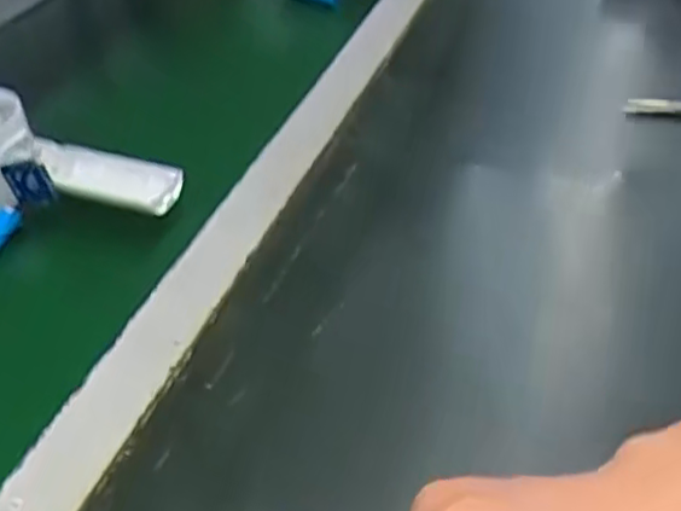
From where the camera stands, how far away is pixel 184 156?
160.4cm

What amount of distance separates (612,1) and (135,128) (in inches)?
44.12

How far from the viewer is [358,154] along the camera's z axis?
50.4 cm

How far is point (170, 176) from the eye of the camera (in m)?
0.454

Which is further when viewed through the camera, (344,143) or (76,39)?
(76,39)

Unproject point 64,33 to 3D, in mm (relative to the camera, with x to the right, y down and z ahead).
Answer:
(-511, -412, 1453)

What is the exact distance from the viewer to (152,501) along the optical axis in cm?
33.1

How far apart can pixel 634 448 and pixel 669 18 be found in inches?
25.68

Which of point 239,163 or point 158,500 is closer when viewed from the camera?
point 158,500

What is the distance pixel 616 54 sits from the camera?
2.724ft

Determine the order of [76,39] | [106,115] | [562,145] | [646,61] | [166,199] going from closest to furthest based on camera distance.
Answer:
[166,199] < [646,61] < [562,145] < [76,39] < [106,115]

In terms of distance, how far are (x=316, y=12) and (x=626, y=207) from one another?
38.9 cm

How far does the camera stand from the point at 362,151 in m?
0.507

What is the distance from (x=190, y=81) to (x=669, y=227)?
4.153 feet

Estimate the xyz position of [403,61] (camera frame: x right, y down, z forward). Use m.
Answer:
(0.050, -0.153, 0.610)

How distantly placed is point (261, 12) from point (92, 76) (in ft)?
2.908

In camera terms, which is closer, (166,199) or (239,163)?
(166,199)

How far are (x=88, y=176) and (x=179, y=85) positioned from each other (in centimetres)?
116.0

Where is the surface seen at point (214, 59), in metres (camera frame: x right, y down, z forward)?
(-0.241, -0.374, 1.490)

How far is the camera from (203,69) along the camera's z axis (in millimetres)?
1526

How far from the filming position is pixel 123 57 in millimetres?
1629

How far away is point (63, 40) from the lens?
4.829ft

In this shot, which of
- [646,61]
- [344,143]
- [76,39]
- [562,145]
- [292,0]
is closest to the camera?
[344,143]
